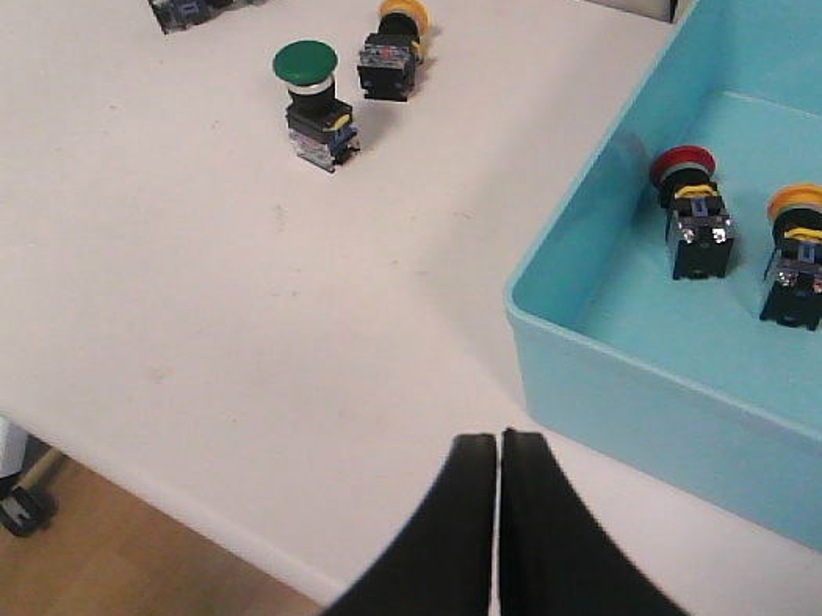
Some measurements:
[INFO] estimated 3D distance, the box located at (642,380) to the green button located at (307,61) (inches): 11.7
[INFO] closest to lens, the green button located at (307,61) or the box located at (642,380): box
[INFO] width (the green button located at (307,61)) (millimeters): 37
